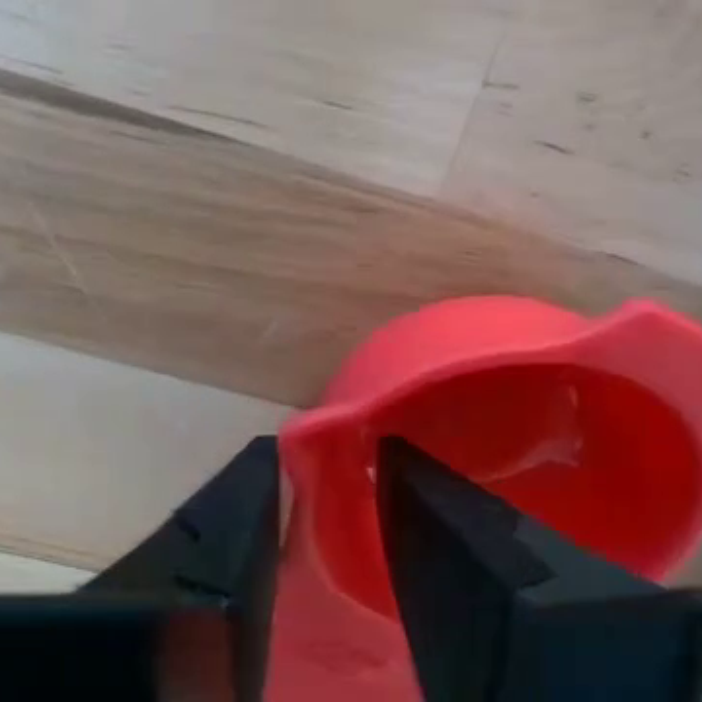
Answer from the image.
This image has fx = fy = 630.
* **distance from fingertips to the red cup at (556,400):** 1.7 inches
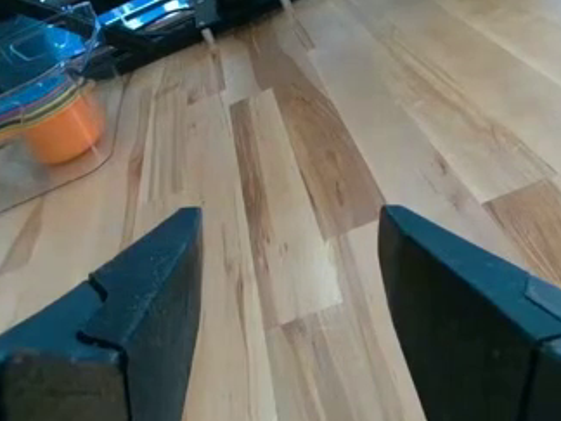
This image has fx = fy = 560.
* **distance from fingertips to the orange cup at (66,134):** 17.5 inches
